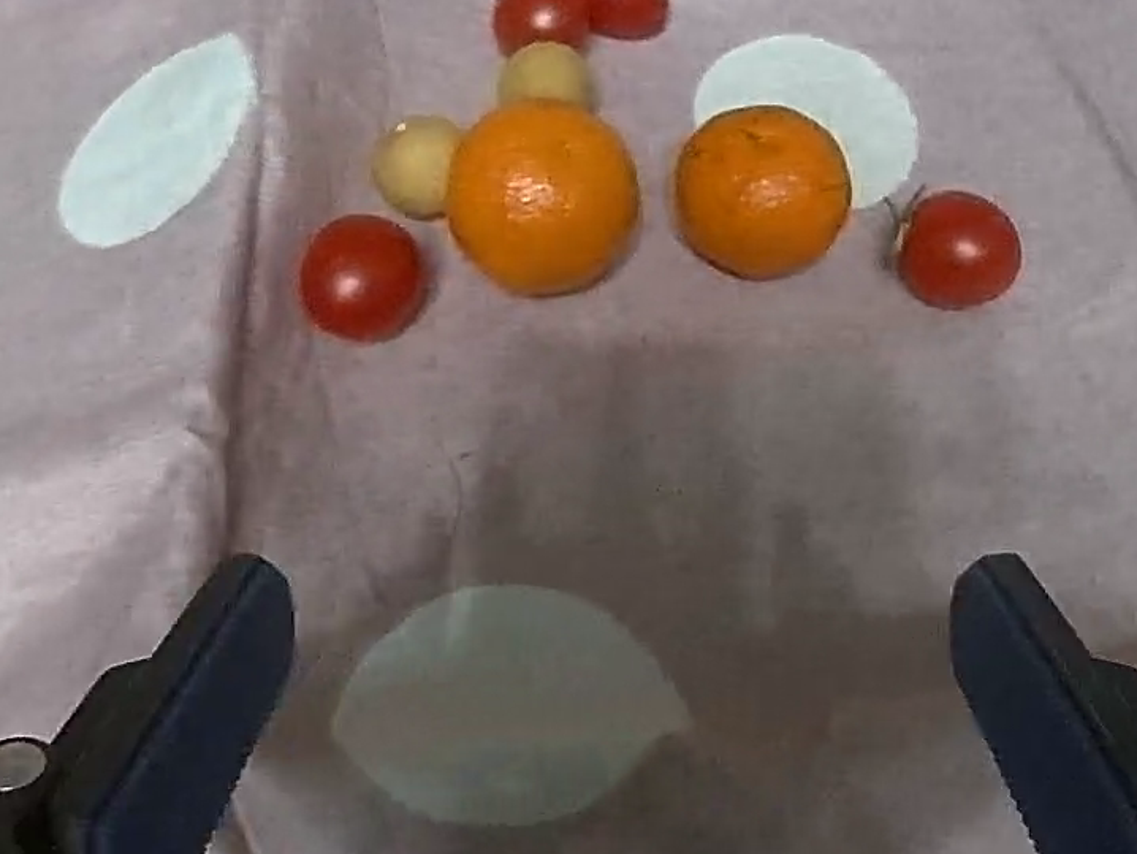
How wide is the dark red tomato at 365,285 where the fingers would close on it?
2.9 cm
Distance of the dark red tomato at 365,285 from the lens?
21.3 cm
I'd like to know the distance between the small yellowish fruit at 409,165 and the dark red tomato at 365,285.
3.9 cm
Where along the depth axis is the small yellowish fruit at 409,165, counting from the camera?
23.7 cm
